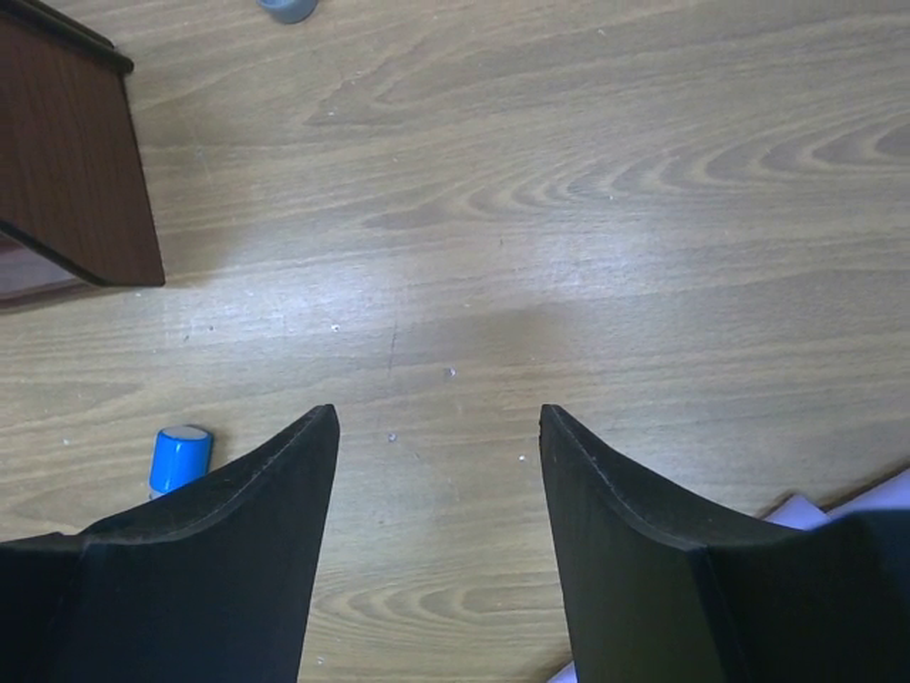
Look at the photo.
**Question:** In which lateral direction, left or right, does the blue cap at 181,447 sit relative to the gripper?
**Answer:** Should be left.

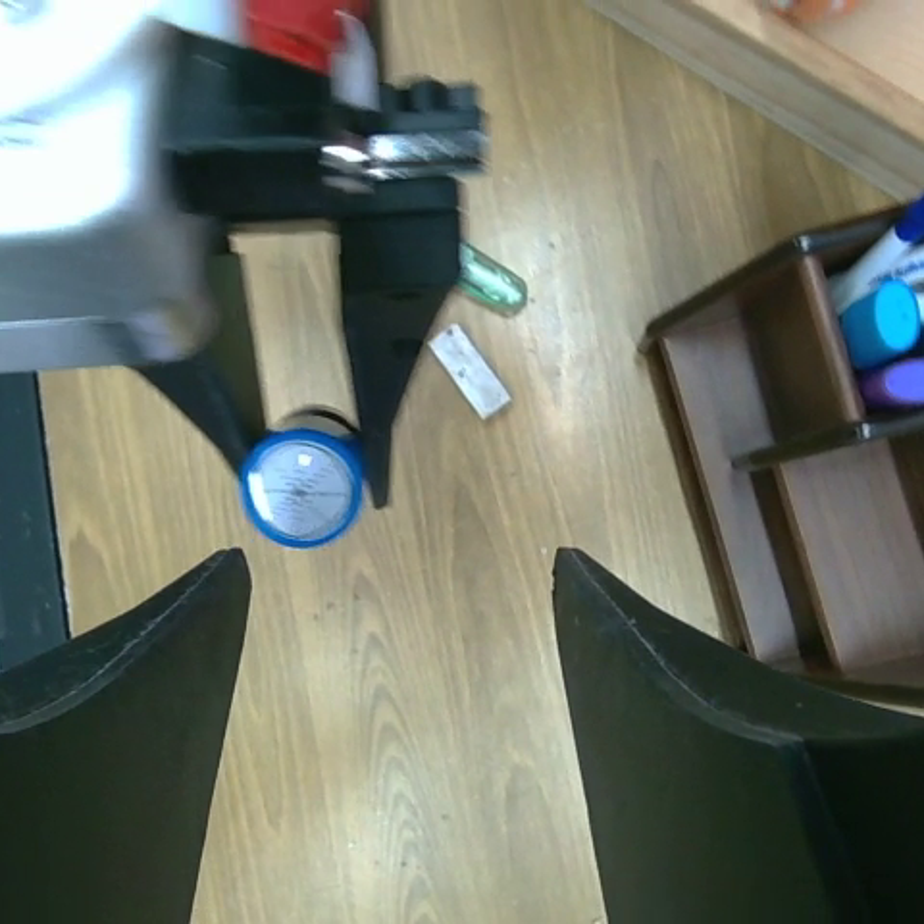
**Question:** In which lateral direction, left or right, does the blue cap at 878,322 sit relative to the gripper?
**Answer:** Should be right.

